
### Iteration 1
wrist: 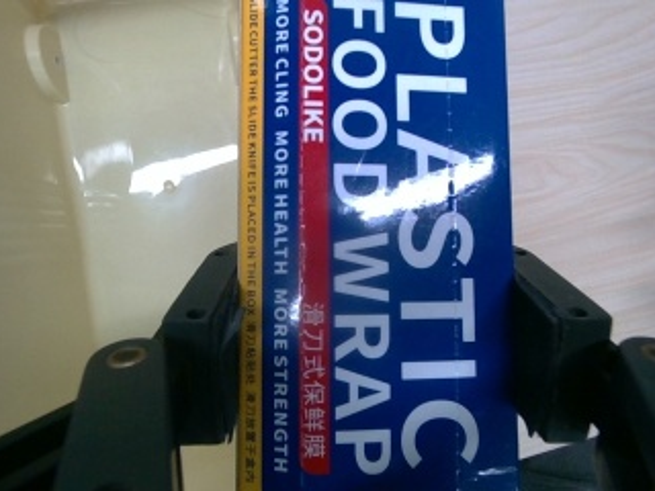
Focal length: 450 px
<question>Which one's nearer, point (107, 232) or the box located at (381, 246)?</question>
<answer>The box located at (381, 246)</answer>
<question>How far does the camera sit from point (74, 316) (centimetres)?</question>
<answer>About 30.1 centimetres</answer>

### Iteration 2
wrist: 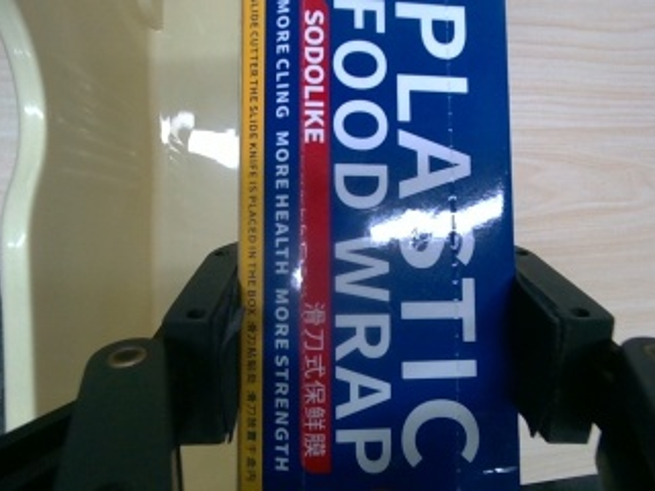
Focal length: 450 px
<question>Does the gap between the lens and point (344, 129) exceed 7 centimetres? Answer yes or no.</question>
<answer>Yes</answer>
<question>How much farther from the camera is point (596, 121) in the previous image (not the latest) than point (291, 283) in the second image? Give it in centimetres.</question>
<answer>31.3 centimetres</answer>

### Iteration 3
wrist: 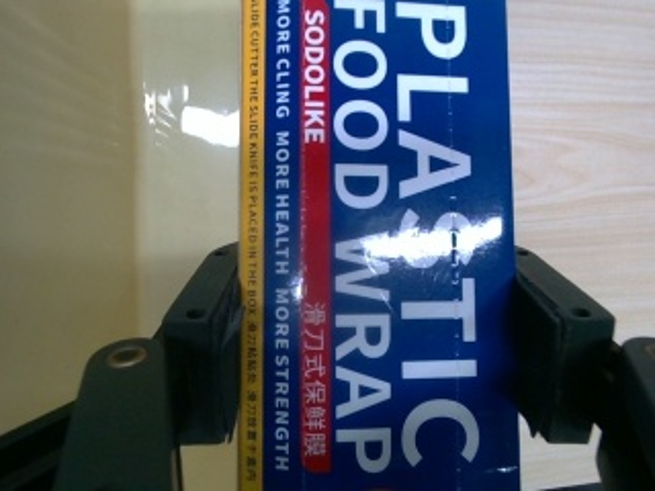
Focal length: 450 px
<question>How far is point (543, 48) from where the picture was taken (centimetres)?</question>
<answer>About 30.5 centimetres</answer>
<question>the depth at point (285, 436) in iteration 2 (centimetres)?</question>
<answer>About 8.2 centimetres</answer>
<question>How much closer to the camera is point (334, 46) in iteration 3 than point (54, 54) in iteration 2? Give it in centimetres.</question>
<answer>9.0 centimetres</answer>
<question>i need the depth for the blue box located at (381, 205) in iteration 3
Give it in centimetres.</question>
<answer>About 8.7 centimetres</answer>
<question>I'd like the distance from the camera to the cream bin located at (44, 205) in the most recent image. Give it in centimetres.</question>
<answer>About 17.0 centimetres</answer>
